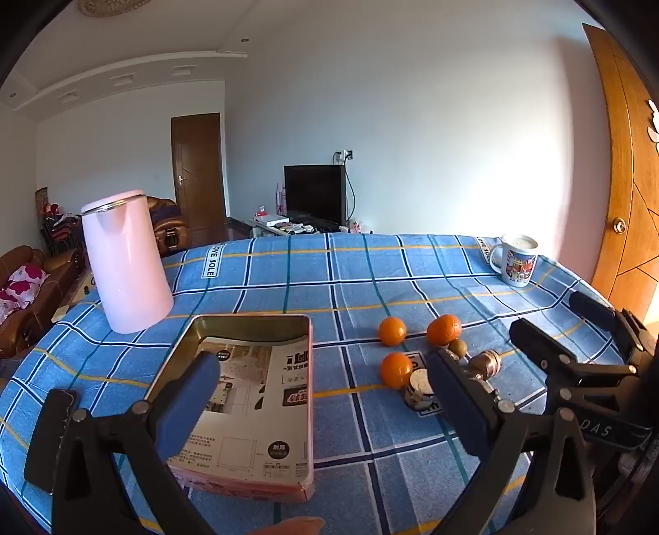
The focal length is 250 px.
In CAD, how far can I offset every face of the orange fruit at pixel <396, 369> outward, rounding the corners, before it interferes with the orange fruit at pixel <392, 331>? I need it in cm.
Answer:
4.3 cm
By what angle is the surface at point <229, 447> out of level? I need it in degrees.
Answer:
0 degrees
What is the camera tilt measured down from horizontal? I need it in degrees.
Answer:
24 degrees
